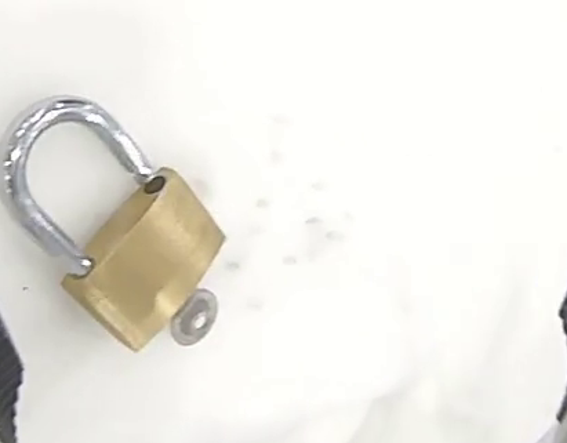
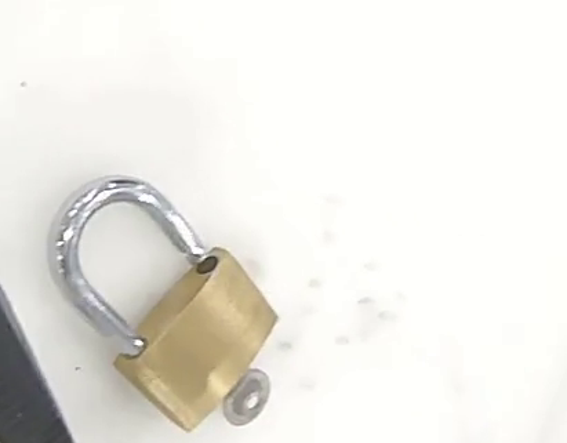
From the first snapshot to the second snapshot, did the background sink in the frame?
yes
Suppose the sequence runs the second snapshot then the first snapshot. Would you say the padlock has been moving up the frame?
yes
